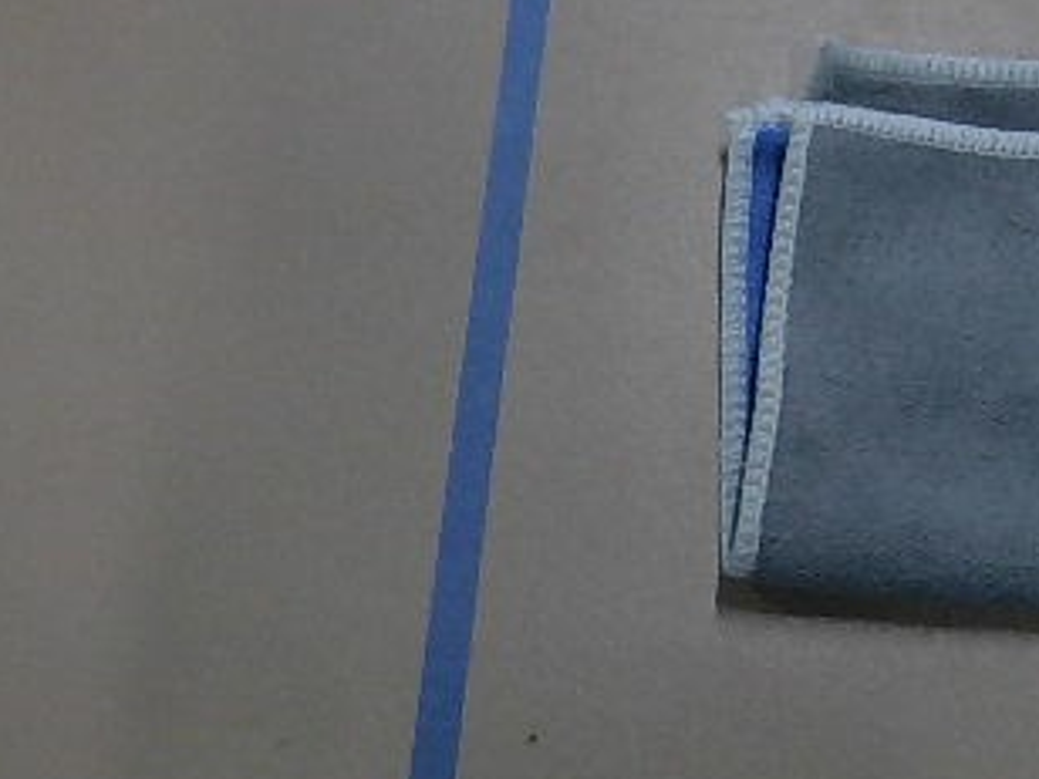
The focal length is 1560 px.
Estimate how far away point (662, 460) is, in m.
0.353
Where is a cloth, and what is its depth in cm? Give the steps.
Position in the image: (1033, 325)
Edge pixels: (1007, 620), (1031, 61)
Span in pixels = √((1031 − 1007)² + (620 − 61)²) = 560 px
Physical span ≈ 13.4 cm
Distance from the camera = focal length × physical span ÷ span in pixels = 1560 × 13.4 ÷ 560 = 37.3 cm
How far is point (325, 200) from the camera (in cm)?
37.5
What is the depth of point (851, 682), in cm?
33.7
